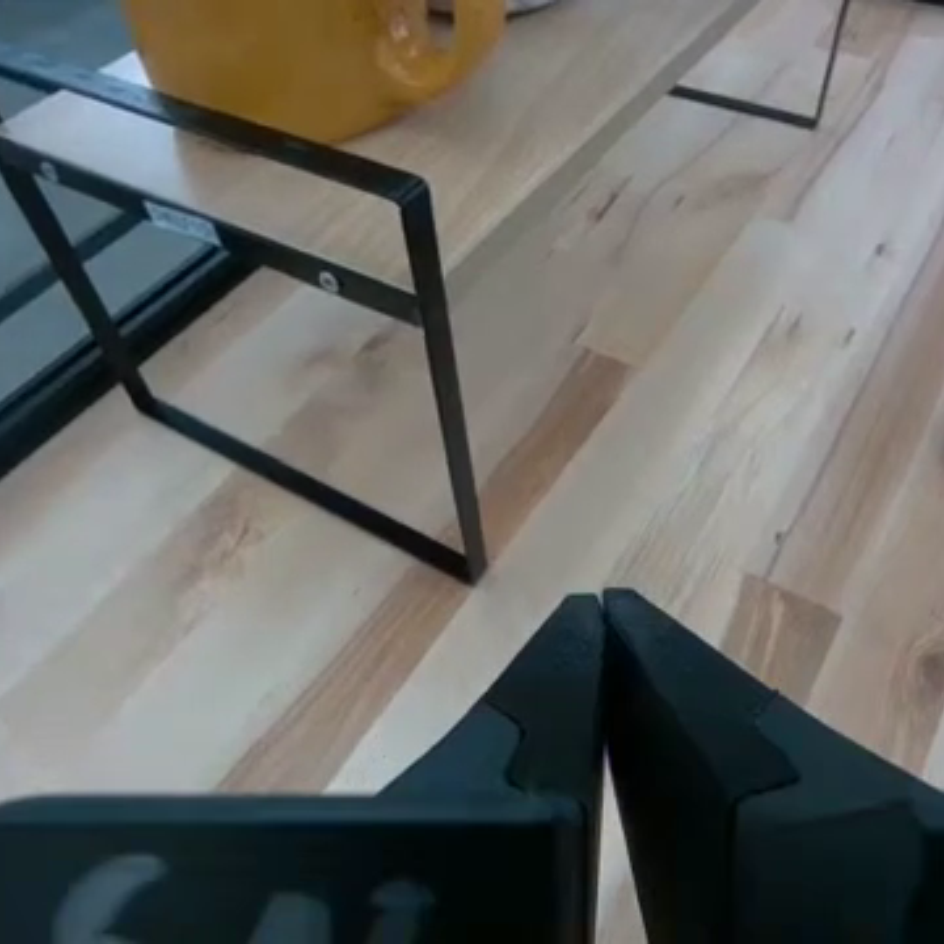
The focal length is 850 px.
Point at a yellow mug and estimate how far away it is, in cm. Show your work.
Position in the image: (318, 66)
Opposite edges: (145, 70), (473, 70)
Size in pixels = 473 - 145 = 328 px
Actual size ≈ 11.0 cm
Distance = focal length · actual size / size in pixels = 850 · 11.0 / 328 = 28.5 cm
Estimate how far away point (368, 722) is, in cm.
31.6
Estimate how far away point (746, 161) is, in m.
0.535
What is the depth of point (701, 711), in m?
0.072
